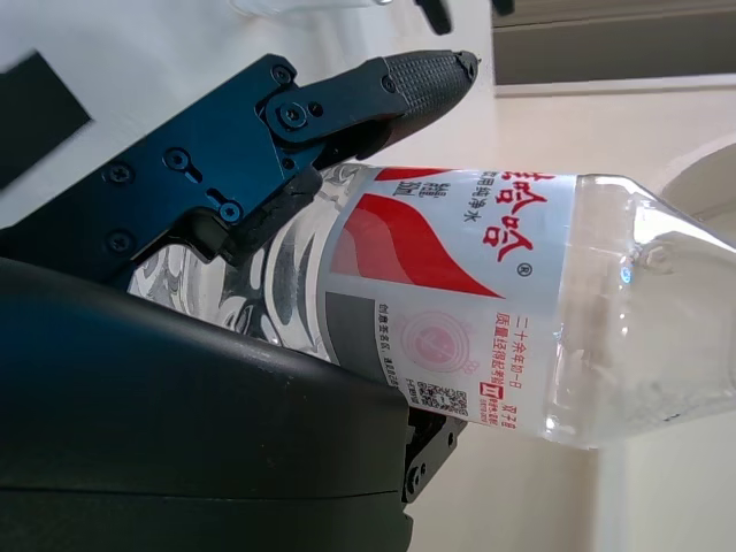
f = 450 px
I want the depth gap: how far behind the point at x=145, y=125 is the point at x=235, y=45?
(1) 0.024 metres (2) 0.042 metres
(2)
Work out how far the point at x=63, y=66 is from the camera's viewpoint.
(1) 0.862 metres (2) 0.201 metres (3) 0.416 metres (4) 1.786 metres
(2)
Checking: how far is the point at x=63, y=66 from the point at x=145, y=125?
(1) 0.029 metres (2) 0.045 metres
(2)
